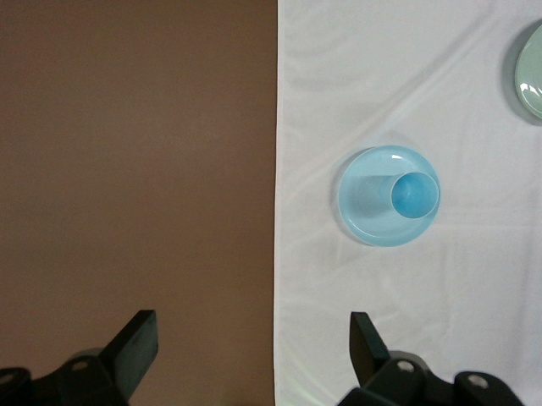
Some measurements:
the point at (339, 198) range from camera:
603 millimeters
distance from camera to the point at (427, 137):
588 millimeters
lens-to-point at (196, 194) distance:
612 millimeters
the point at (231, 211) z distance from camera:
615 millimeters
